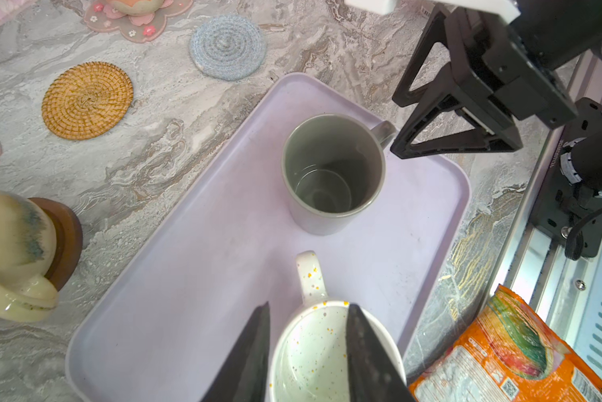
Query: In terms of the image's left and right, which way does the rattan coaster at pixel <89, 97> go to reach the grey-blue coaster at pixel <227, 45>?
Result: right
Query: Benchmarked against the tray at pixel <150, 345>, is the grey-blue coaster at pixel <227, 45> farther or closer from the viewer's standpoint?
Result: farther
Query: With the wrist camera held in place, toward which side should the brown wooden coaster at pixel <68, 226> be moved to centre it horizontally in the image?
Result: right
Query: Which direction on screen, down or up, brings the brown wooden coaster at pixel <68, 226> to the grey-blue coaster at pixel <227, 45>?
Result: up
Query: Would the robot find the grey-blue coaster at pixel <227, 45> narrow enough for its fingers, which open to 5 centimetres? True or false?
Result: false
Query: hey, quick one: which side does the tray at pixel <150, 345> need to scoot toward to be centred horizontally in the picture?
Result: right
